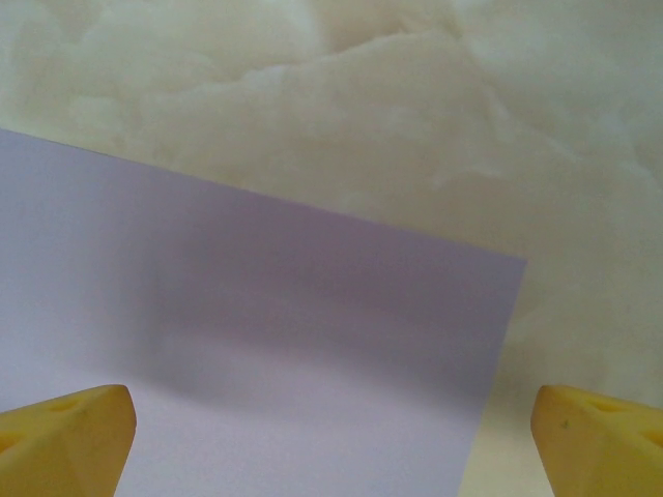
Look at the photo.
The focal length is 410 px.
### What's the camera depth reading for point column 519, row 261?
Close to 10.1 cm.

### Looking at this photo, what's the depth of the paper at column 259, row 342?
Depth: 10.8 cm.

### For this image, determine the depth of point column 636, row 205.
That's 9.8 cm.

### Guess how far point column 357, row 166 is from the lens.
It's 10.2 cm away.

### Find how much deeper point column 447, row 429 is than point column 55, row 403 in this image.
Roughly 2.6 cm.

### Determine whether point column 639, row 179 is located at a distance greater than 20 cm from the camera. (Y/N)
N

